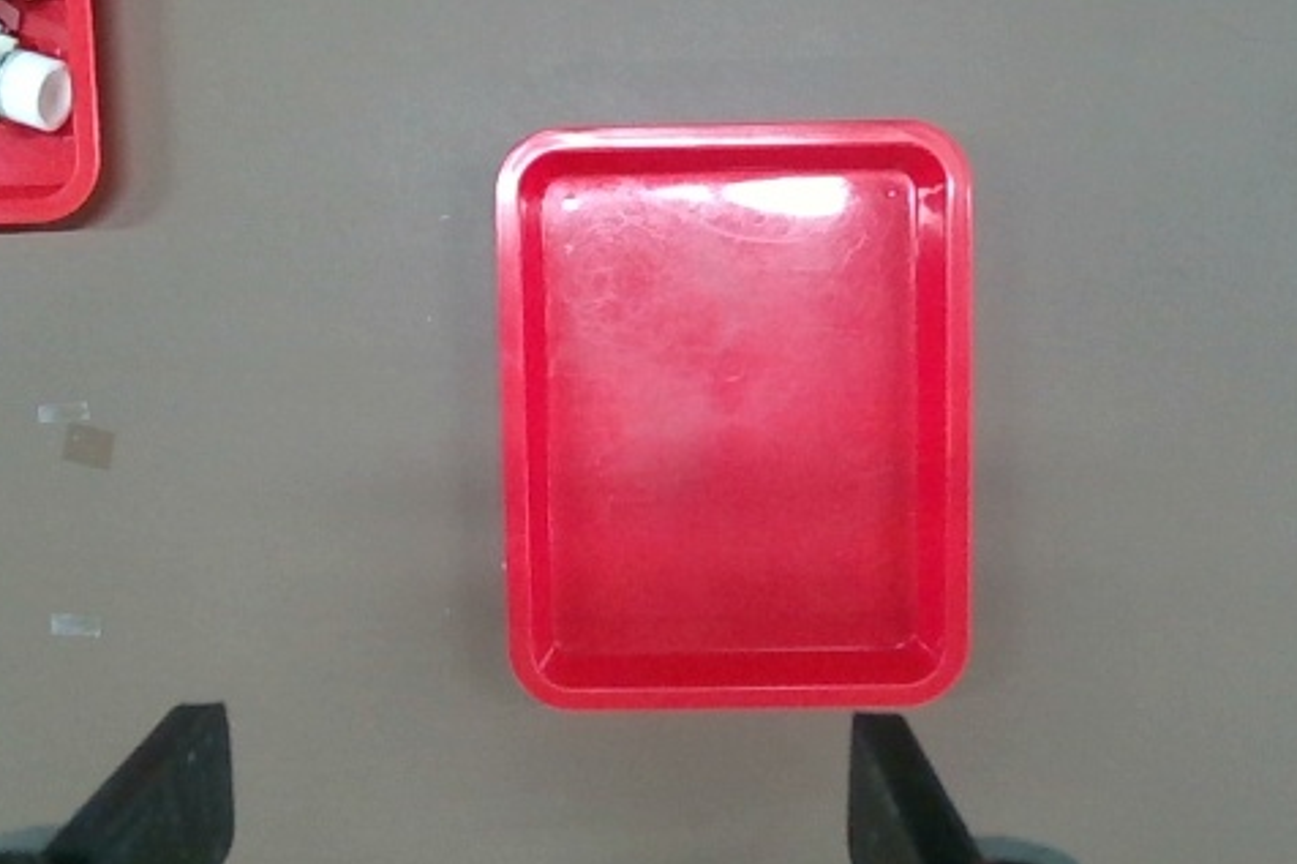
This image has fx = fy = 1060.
Does the plain red tray near (734, 415) surpass 570 mm in width?
No
